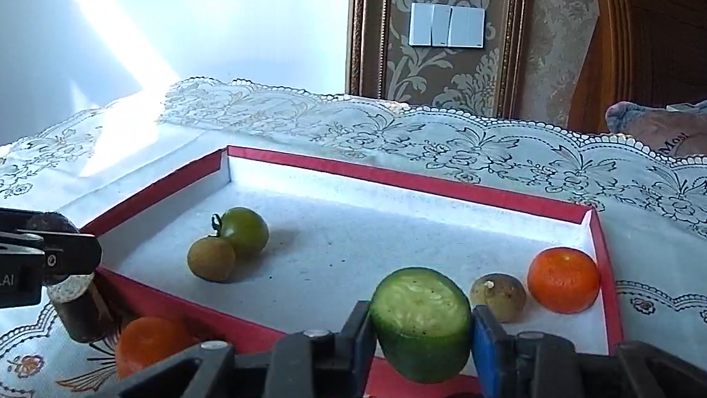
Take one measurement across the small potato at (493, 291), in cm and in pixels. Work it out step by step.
Real size: about 3.1 cm
Endpoints: (476, 280), (523, 309)
Size in the image = sqrt((523 - 476)^2 + (309 - 280)^2) = 55 px
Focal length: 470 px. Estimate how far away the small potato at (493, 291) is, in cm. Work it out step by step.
Depth = focal length * real size / size in the image = 470 * 3.1 / 55 = 26.5 cm
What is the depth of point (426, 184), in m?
0.357
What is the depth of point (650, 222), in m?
0.388
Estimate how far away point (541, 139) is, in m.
0.557
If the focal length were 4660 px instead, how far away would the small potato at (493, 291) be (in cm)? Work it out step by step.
Depth = focal length * real size / size in the image = 4660 * 3.1 / 55 = 262.7 cm
